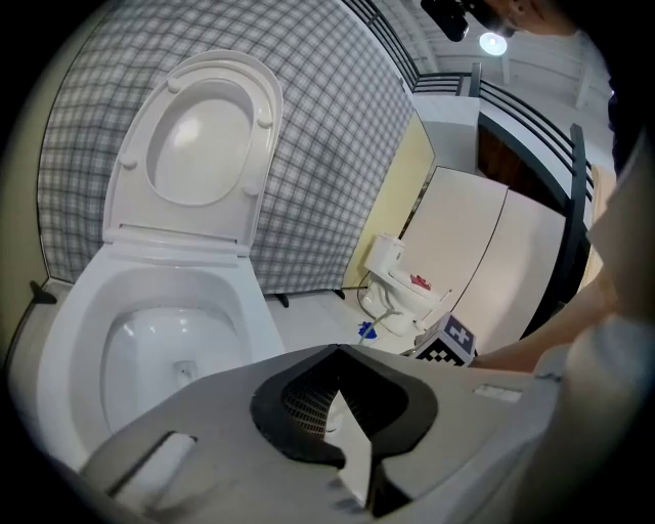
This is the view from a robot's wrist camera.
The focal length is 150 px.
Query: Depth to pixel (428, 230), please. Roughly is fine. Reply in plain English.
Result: Depth: 1519 mm.
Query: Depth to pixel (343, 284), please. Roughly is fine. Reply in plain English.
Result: Depth: 1333 mm.
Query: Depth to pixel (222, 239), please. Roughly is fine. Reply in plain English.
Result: Depth: 349 mm.
